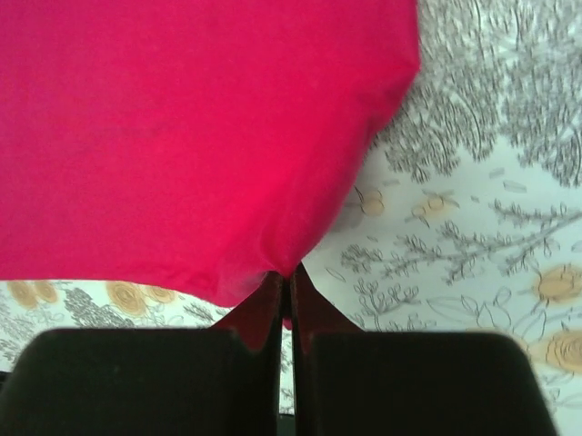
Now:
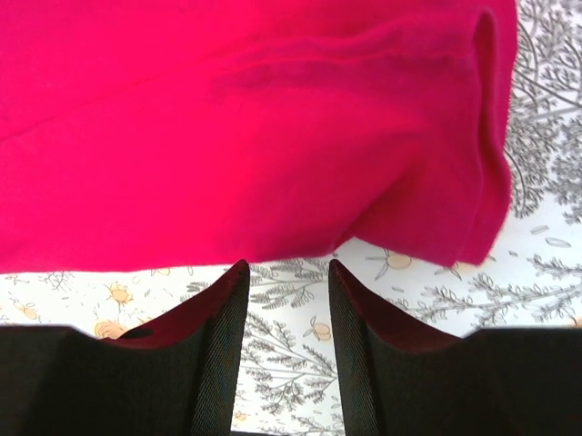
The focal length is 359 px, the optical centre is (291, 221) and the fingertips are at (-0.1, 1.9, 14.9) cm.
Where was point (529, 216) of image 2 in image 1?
[486, 159]
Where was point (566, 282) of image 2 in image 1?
[527, 230]
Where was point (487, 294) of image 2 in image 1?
[455, 244]
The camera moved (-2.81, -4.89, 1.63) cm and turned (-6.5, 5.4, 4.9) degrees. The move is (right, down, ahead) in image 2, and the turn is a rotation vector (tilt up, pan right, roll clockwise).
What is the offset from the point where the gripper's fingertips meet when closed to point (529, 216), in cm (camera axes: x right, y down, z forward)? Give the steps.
Same point in image 1: (486, 159)
Lens distortion: small
Without the rotation = (486, 159) rotated by (6.5, -5.4, -4.9) degrees = (441, 105)
Shift in y = 105 − 216 = -111 px
Pixels from centre = 105 − 221 = -116 px
Depth = (focal length × move down − pixels from centre × move ahead) / shift = (359 × (-4.89) − (-116) × 1.63) / (-111) = (-1755.51 − (-189.08)) / (-111) = -1566.43 / (-111) = 14.1 cm
Right of the camera ≈ 9.5 cm
Down from the camera ≈ -0.2 cm
From the fingertips = (right, down, depth) − fingertips = (9.5, -0.2, 14.1) − (-0.1, 1.9, 14.9) = (9.6, -2.1, -0.8) cm
Would closing now pinch that exact spot? no
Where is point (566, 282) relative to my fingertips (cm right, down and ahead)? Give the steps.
Same point in image 1: (527, 230)
Lens distortion: small
Without the rotation = (527, 230) rotated by (6.5, -5.4, -4.9) degrees = (481, 172)
Shift in y = 172 − 282 = -110 px
Pixels from centre = 172 − 221 = -49 px
Depth = (focal length × move down − pixels from centre × move ahead) / shift = (359 × (-4.89) − (-49) × 1.63) / (-110) = (-1755.51 − (-79.87)) / (-110) = -1675.64 / (-110) = 15.2 cm
Right of the camera ≈ 11.8 cm
Down from the camera ≈ 2.6 cm
From the fingertips = (right, down, depth) − fingertips = (11.8, 2.6, 15.2) − (-0.1, 1.9, 14.9) = (11.9, 0.7, 0.3) cm
Would closing now pinch that exact spot? no
